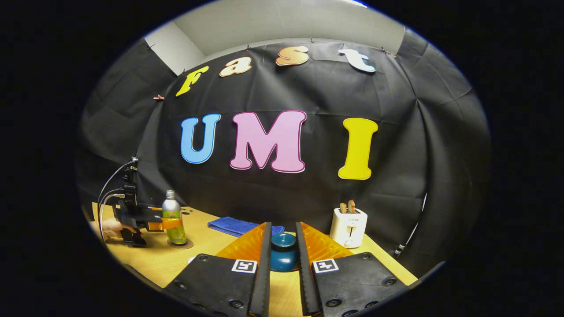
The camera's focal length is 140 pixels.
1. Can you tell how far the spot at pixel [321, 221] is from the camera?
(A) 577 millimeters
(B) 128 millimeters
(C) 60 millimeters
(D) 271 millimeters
(A)
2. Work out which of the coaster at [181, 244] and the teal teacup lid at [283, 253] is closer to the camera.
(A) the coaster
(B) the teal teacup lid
(B)
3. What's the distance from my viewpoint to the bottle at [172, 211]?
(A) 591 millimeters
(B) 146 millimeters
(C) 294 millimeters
(C)
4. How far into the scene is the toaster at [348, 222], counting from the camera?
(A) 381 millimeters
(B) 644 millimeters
(A)
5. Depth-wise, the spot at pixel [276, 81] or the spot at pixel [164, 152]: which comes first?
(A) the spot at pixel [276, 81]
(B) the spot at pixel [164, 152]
(A)
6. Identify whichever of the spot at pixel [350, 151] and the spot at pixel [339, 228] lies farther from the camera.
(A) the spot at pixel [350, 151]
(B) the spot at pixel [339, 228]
(A)
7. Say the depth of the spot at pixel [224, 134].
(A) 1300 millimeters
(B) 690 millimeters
(B)
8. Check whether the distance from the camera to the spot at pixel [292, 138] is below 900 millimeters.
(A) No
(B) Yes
(B)
